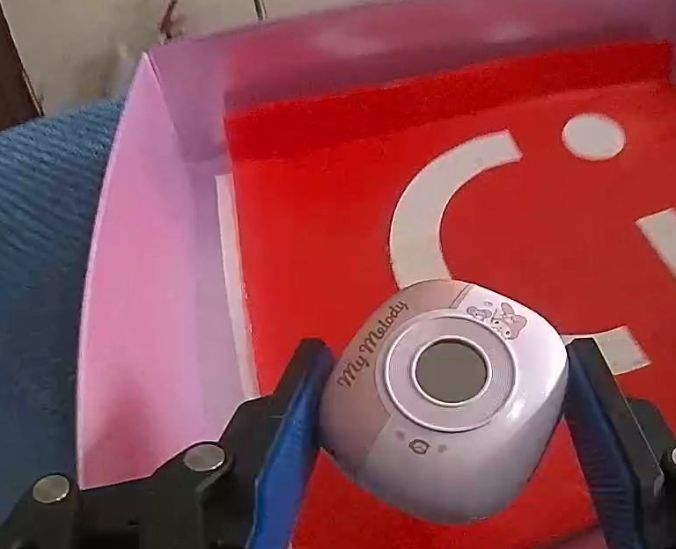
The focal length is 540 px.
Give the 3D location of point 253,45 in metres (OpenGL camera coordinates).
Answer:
(-0.040, 0.100, -0.225)

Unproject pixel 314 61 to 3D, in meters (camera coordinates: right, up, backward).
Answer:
(-0.013, 0.096, -0.234)

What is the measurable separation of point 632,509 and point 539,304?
13.4 centimetres

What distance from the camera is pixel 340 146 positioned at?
25.7 cm

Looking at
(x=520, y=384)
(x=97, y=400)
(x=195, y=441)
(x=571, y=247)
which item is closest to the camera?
(x=520, y=384)

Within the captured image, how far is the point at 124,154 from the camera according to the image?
17.7 cm

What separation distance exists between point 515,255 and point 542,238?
1.6cm

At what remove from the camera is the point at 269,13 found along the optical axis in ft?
4.100

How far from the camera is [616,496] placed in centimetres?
7.5

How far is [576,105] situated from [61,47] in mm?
1379

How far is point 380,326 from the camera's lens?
0.110 meters

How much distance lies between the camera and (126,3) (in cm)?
115.9

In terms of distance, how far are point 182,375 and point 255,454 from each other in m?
0.102

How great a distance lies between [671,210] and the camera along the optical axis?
210 mm

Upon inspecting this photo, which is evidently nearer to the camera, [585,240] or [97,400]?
[97,400]

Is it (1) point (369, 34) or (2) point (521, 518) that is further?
(1) point (369, 34)

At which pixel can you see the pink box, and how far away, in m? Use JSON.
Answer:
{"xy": [124, 268], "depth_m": 0.161}

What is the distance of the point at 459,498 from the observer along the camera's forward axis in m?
0.092
